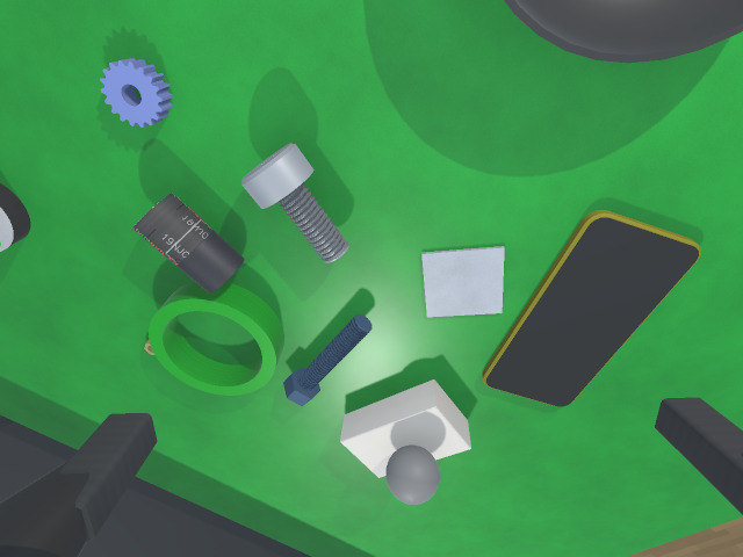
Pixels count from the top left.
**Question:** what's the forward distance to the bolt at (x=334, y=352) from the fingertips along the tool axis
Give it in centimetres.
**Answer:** 20.0 centimetres.

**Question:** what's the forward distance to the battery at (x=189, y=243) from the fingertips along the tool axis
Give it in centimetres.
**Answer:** 17.7 centimetres.

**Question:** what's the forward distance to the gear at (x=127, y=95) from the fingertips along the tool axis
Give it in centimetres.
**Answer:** 18.3 centimetres.

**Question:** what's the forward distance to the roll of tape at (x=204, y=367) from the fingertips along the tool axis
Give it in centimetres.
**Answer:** 22.9 centimetres.

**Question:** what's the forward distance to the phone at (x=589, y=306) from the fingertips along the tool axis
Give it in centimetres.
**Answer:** 17.9 centimetres.

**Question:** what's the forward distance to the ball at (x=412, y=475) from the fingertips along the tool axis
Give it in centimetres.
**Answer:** 16.8 centimetres.

